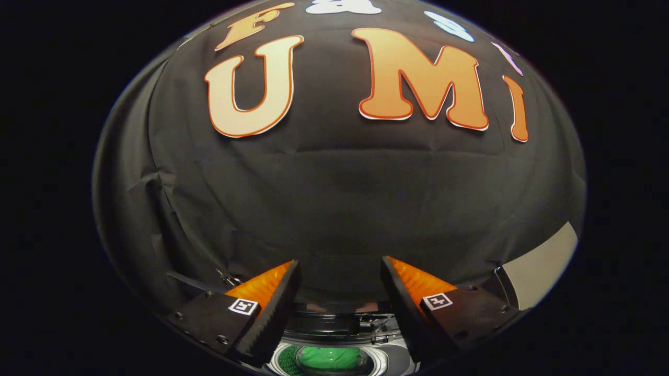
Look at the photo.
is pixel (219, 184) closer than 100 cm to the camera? Yes
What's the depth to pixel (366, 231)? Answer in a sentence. By my estimate, pixel (366, 231) is 47.6 cm from the camera.
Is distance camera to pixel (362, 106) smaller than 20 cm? No
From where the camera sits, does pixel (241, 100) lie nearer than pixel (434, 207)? Yes
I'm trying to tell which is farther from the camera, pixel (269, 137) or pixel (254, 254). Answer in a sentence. Between pixel (254, 254) and pixel (269, 137), the one that lies farther from the camera is pixel (254, 254).
